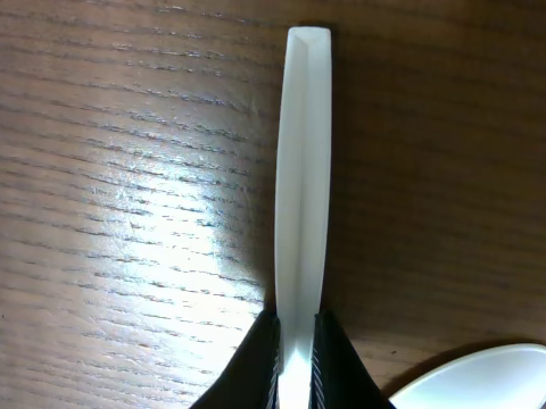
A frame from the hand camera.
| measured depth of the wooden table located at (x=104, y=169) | 0.087 metres |
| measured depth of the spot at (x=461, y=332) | 0.092 metres |
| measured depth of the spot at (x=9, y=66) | 0.080 metres |
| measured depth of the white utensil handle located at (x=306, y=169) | 0.080 metres |
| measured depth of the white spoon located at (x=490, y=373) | 0.094 metres |
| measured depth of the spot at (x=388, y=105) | 0.074 metres |
